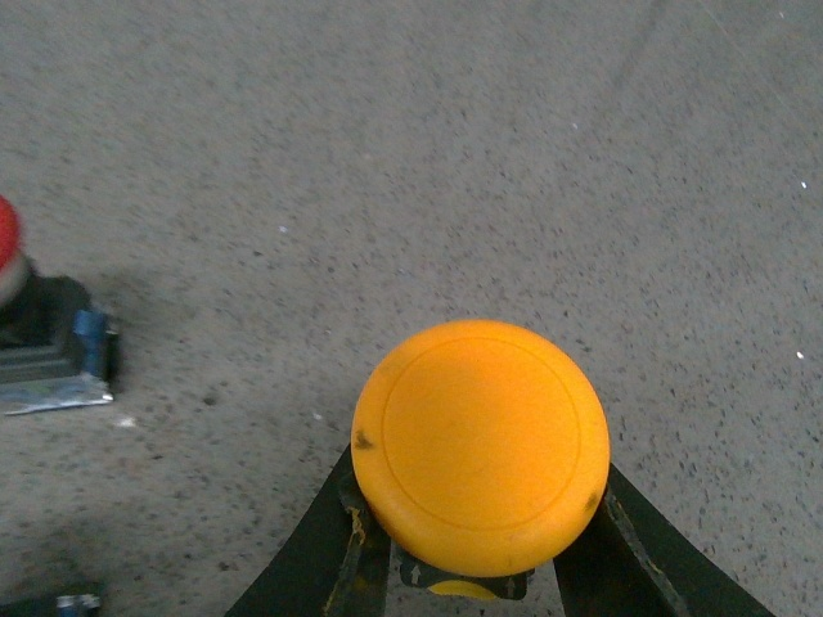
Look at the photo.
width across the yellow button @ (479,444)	3.7 cm
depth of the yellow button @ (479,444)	7.1 cm
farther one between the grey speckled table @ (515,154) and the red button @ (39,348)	The grey speckled table
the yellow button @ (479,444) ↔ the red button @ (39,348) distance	13.1 cm
